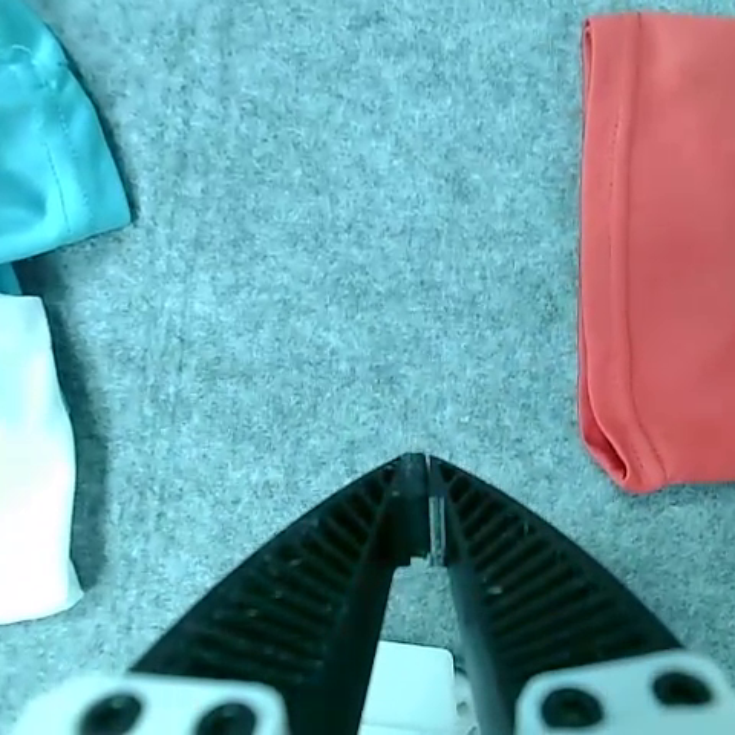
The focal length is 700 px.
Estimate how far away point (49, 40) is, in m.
0.206
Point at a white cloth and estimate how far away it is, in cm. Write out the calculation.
Location: (31, 582)
Endpoints: (32, 297), (32, 617)
Span in the image = 617 - 297 = 320 px
Real span ≈ 10.7 cm
Depth = focal length * real span / span in the image = 700 * 10.7 / 320 = 23.4 cm
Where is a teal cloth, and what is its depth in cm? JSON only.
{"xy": [51, 182], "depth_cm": 20.5}
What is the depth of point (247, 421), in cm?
24.2
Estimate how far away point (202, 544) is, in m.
0.248
